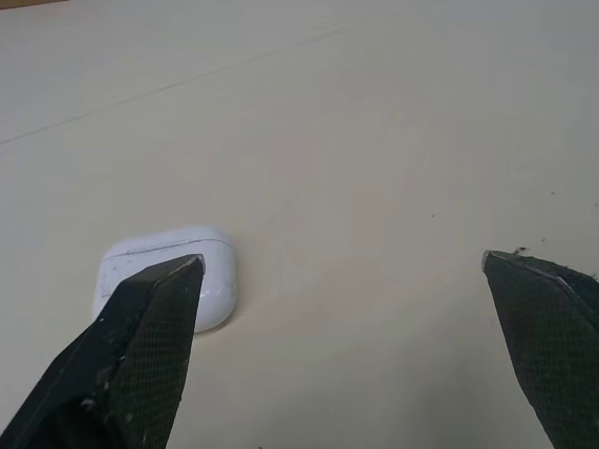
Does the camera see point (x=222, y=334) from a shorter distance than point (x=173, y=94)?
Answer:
yes
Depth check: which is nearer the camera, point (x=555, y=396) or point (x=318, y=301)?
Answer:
point (x=555, y=396)
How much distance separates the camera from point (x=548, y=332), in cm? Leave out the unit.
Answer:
7.3
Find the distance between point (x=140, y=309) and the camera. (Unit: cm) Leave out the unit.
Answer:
6.8
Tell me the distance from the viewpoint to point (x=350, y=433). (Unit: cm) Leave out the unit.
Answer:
11.6
